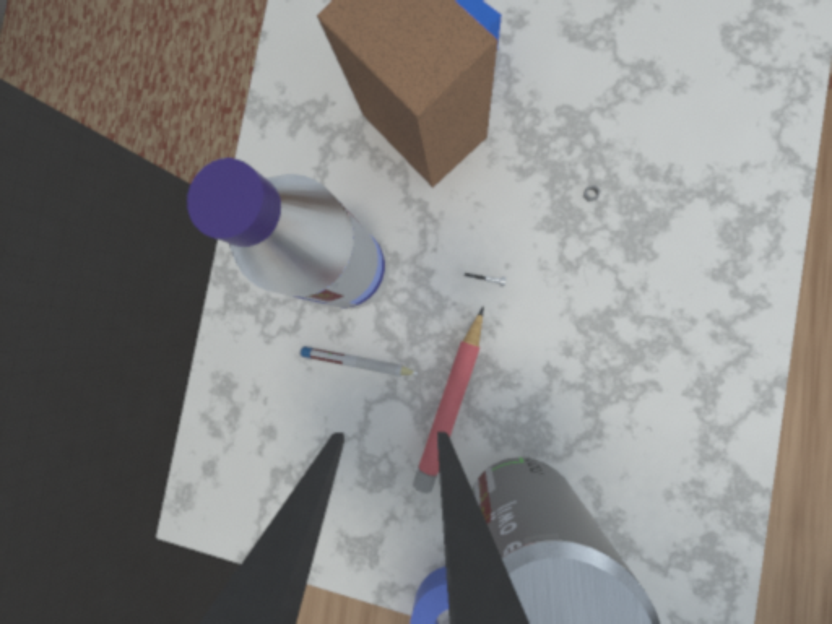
- Teleop question: on the wrist feed, do I drive up or down to aim at the bolt?
- It's up.
- does the gripper's pointing line pass within 4.6 cm of the bottle
- no
- How much space is there between your fingertips and the nut?
- 22.4 cm.
- How far ahead of the fingertips, along the approach axis, is the bolt?
- About 14.6 cm along the axis.
- Which way, and how far, should the hand shift sideways to be centered on the bolt?
- Roughly 5.9 cm to the right for the bolt.
